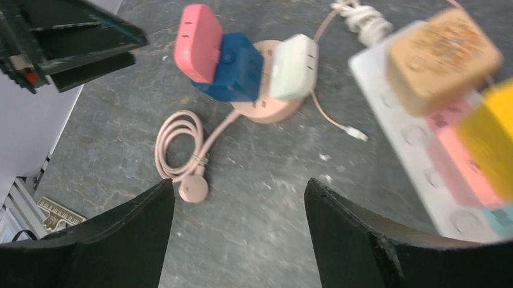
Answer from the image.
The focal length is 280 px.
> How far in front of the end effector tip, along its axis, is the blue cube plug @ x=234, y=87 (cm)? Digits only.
15.7
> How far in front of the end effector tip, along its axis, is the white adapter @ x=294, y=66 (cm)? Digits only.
16.7
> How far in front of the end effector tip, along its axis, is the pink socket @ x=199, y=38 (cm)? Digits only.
16.0
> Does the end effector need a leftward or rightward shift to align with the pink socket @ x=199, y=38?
left
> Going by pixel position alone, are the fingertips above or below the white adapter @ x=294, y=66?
Below.
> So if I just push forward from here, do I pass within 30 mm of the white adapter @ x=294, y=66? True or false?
False.
